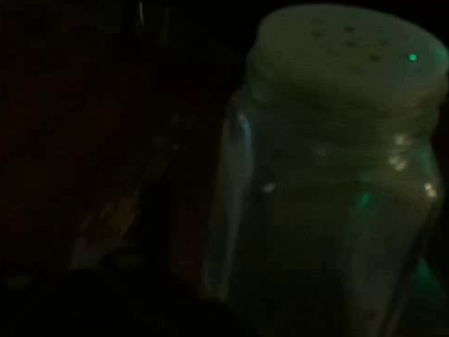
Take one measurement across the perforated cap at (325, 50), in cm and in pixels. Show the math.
True span ≈ 3.8 cm
Edges: (257, 36), (446, 76)
Span in the image = √((446 - 257)² + (76 - 36)²) = 193 px
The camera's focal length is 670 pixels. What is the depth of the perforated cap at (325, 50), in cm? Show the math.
Distance from the camera = focal length · true span / span in the image = 670 · 3.8 / 193 = 13.2 cm
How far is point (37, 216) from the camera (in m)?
0.25
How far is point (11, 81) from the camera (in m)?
0.33
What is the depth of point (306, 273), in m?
0.15
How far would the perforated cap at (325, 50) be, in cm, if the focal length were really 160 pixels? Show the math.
Distance from the camera = focal length · true span / span in the image = 160 · 3.8 / 193 = 3.2 cm
